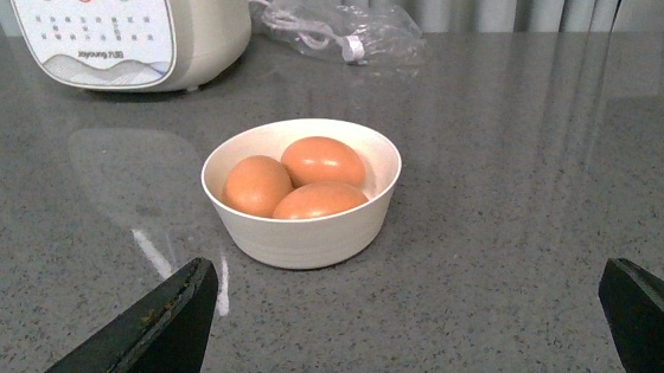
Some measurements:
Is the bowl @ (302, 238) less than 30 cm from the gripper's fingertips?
Yes

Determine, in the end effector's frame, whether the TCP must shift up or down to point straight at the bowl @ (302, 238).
Down

